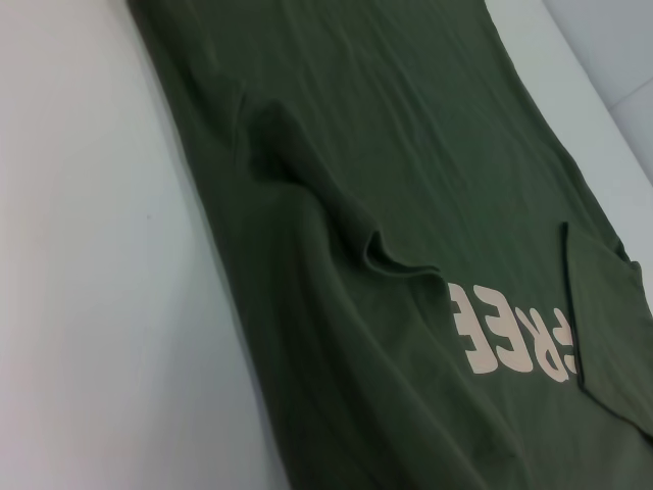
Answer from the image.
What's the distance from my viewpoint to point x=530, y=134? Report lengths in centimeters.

59.3 centimeters

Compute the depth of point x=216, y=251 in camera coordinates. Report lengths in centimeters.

24.5 centimeters

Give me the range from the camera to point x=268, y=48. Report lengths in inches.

13.8 inches

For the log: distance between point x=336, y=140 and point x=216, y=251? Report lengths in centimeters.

13.0 centimeters

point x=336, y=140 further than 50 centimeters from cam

no

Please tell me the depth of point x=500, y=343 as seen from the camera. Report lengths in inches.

13.8 inches

